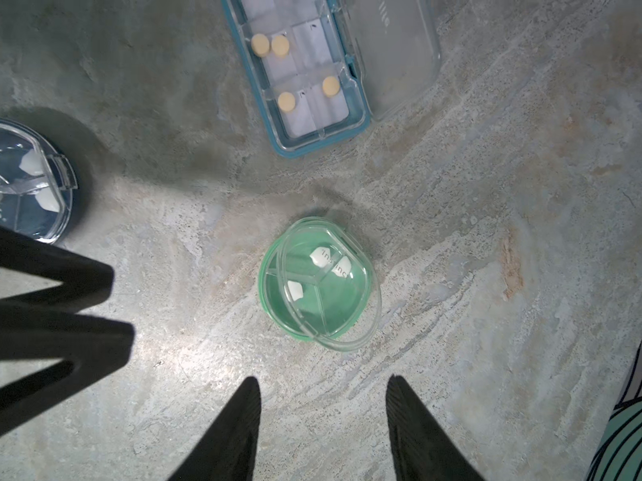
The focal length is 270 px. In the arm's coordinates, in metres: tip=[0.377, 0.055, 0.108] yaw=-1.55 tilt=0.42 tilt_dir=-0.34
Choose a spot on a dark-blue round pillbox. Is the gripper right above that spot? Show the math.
Dark-blue round pillbox: at (0, 179)
Where the gripper would land: (298, 308)
Offset right in the image ≈ -0.172 m
Offset up in the image ≈ 0.077 m
Image right, in the arm's axes = (cos(yaw), sin(yaw)) = (cos(-1.55), sin(-1.55)) = (0.021, -1.000)
Image up, in the arm's axes = (-sin(yaw), cos(yaw)) = (1.000, 0.021)
Move = offset right · image right + offset up · image up = -0.172 · (0.021, -1.000) + 0.077 · (1.000, 0.021) = (0.073, 0.174) m
Target = tip + move = (0.377, 0.055) + (0.073, 0.174) = (0.450, 0.229) m
Distance to move = √(0.073² + 0.174²) = 0.189 m
Lined up (within 0.02 m)? 0.189 ≥ 0.02, so no
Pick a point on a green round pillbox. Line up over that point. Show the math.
Green round pillbox: at (313, 287)
Where the gripper would land: (298, 308)
Offset right in the image ≈ 0.011 m
Offset up in the image ≈ 0.012 m
Image right, in the arm's axes = (cos(yaw), sin(yaw)) = (cos(-1.55), sin(-1.55)) = (0.021, -1.000)
Image up, in the arm's axes = (-sin(yaw), cos(yaw)) = (1.000, 0.021)
Move = offset right · image right + offset up · image up = 0.011 · (0.021, -1.000) + 0.012 · (1.000, 0.021) = (0.012, -0.011) m
Target = tip + move = (0.377, 0.055) + (0.012, -0.011) = (0.389, 0.044) m
Distance to move = √(0.012² + (-0.011)²) = 0.016 m
Lined up before moving (within 0.02 m)? 0.016 < 0.02, so yes
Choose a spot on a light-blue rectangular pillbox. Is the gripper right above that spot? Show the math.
Light-blue rectangular pillbox: at (313, 83)
Where the gripper would land: (298, 308)
Offset right in the image ≈ 0.011 m
Offset up in the image ≈ 0.141 m
Image right, in the arm's axes = (cos(yaw), sin(yaw)) = (cos(-1.55), sin(-1.55)) = (0.021, -1.000)
Image up, in the arm's axes = (-sin(yaw), cos(yaw)) = (1.000, 0.021)
Move = offset right · image right + offset up · image up = 0.011 · (0.021, -1.000) + 0.141 · (1.000, 0.021) = (0.141, -0.008) m
Target = tip + move = (0.377, 0.055) + (0.141, -0.008) = (0.518, 0.047) m
Distance to move = √(0.141² + (-0.008)²) = 0.141 m
Lined up (within 0.02 m)? 0.141 ≥ 0.02, so no
